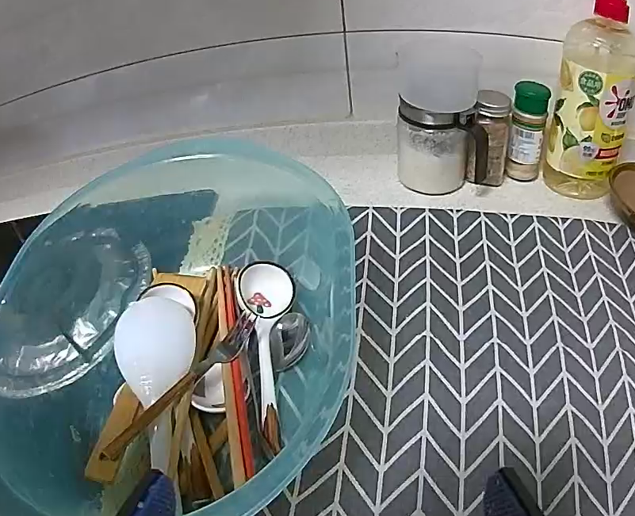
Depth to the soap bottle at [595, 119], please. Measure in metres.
From the viewpoint of this photo, the soap bottle at [595, 119] is 0.427 metres away.

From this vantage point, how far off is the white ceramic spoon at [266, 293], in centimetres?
The white ceramic spoon at [266, 293] lies at roughly 40.1 centimetres from the camera.

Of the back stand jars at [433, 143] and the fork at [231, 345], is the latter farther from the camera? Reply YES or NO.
NO.

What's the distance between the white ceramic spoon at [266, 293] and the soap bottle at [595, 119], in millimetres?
In the real scene, the white ceramic spoon at [266, 293] and the soap bottle at [595, 119] are separated by 371 millimetres, point to point.

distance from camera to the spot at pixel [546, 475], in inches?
From the lens, the spot at pixel [546, 475] is about 11.0 inches away.

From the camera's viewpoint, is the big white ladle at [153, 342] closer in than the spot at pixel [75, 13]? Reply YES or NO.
YES.

